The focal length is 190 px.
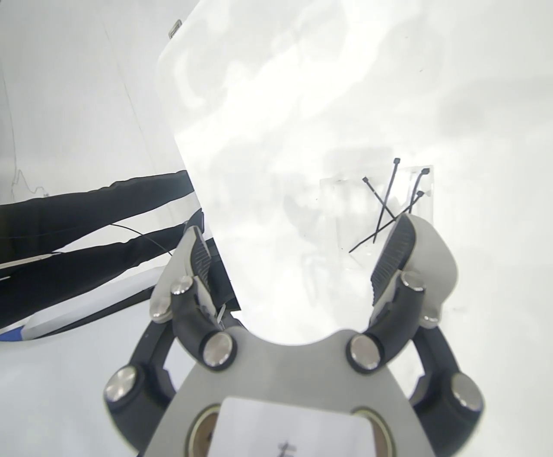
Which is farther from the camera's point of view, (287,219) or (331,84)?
(287,219)

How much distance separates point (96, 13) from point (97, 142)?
92.9cm

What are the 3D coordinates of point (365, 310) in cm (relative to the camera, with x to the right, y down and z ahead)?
(8.6, 11.3, 22.7)

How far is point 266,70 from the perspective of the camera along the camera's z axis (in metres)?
0.232

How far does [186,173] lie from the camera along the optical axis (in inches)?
43.80

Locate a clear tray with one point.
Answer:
(341, 202)

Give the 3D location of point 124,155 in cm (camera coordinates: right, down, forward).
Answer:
(-134.3, -46.8, 153.6)

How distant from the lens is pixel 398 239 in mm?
96

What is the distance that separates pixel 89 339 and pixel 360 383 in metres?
0.350

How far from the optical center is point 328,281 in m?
0.241

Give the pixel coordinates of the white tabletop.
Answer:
(302, 107)

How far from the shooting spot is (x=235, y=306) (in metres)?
0.722

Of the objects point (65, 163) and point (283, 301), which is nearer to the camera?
point (283, 301)

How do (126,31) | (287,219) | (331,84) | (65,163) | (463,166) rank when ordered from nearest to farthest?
(463,166), (331,84), (287,219), (126,31), (65,163)

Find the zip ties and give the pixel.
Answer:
[382, 209]

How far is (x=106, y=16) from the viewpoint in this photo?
4.459 feet

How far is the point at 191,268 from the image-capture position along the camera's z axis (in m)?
0.093

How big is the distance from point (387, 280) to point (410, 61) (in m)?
0.200

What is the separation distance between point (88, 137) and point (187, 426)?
252.1cm

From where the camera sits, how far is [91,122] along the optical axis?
64.46 inches
